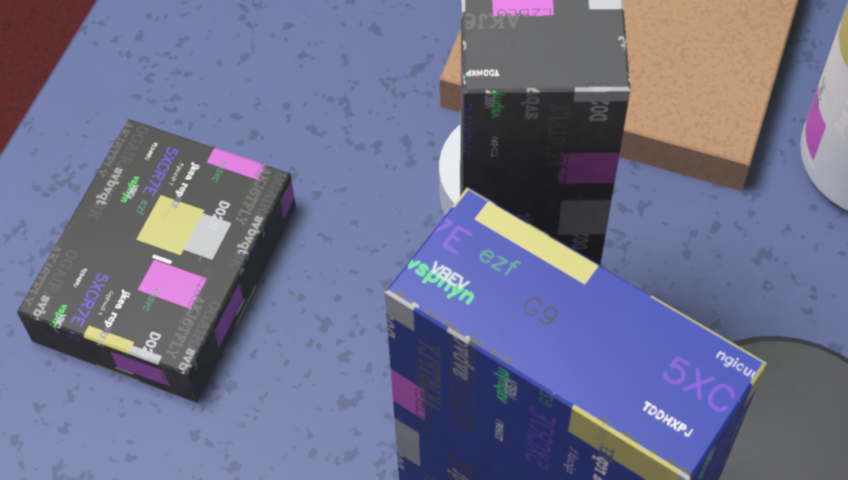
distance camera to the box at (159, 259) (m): 0.590
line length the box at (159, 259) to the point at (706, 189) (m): 0.212
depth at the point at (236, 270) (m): 0.587
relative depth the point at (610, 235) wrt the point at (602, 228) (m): 0.131
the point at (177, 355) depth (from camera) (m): 0.571
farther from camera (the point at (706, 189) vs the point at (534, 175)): point at (706, 189)
